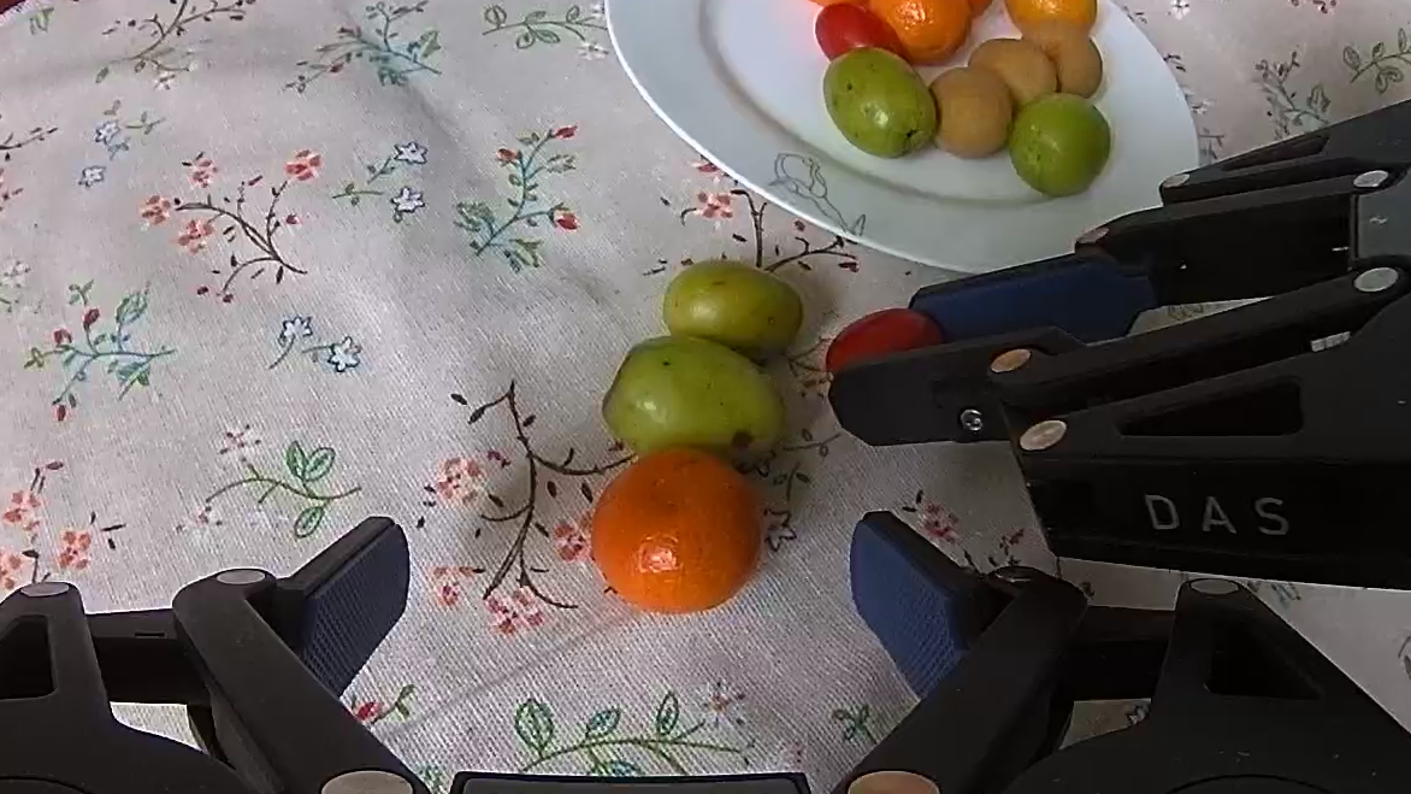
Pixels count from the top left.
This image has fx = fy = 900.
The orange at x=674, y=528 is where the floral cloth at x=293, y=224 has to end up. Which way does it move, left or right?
Right.
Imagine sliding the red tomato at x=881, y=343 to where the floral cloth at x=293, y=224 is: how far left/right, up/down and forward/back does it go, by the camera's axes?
14.1 cm to the left / 3.0 cm up / 4.3 cm forward.
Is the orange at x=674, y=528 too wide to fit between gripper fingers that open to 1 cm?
Yep.
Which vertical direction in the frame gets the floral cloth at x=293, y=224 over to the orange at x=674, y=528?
Down.
